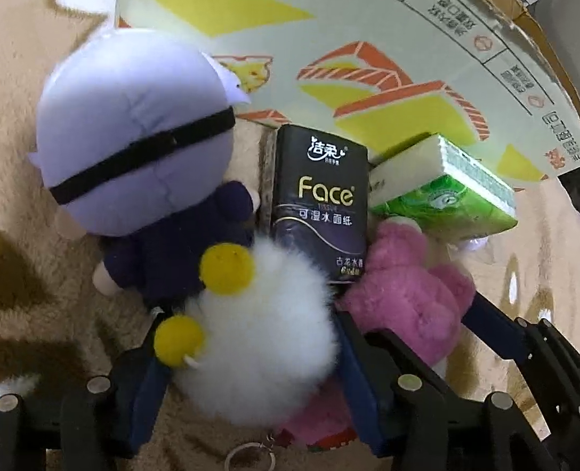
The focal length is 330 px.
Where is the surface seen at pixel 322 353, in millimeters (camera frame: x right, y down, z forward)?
(10, 35, 94)

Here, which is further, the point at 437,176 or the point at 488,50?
the point at 437,176

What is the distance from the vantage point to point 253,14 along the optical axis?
88mm

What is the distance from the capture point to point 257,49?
0.340ft

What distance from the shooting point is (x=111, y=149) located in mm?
75

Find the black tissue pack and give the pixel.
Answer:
[320, 202]

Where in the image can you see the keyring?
[250,461]

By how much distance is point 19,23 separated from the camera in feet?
0.338

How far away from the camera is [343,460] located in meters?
0.145

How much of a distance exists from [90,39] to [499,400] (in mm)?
216

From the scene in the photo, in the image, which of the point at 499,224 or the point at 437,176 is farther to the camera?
the point at 499,224

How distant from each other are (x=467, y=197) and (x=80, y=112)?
153 millimetres

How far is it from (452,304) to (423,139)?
0.078m

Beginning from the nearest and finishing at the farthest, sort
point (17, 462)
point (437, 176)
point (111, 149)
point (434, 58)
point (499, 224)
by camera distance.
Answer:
point (17, 462) < point (111, 149) < point (434, 58) < point (437, 176) < point (499, 224)

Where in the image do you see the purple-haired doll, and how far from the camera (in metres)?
[136, 143], 0.076 metres

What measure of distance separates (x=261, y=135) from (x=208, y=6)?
0.073 m

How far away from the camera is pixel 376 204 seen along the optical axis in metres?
0.165

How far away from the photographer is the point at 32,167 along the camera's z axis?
0.328 feet

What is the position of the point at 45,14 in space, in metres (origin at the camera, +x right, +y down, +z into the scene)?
(-0.128, -0.122, 0.110)

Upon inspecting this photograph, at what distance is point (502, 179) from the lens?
169 mm

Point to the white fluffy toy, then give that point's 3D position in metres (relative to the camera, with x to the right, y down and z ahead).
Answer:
[264, 336], at (-0.007, 0.029, 0.091)
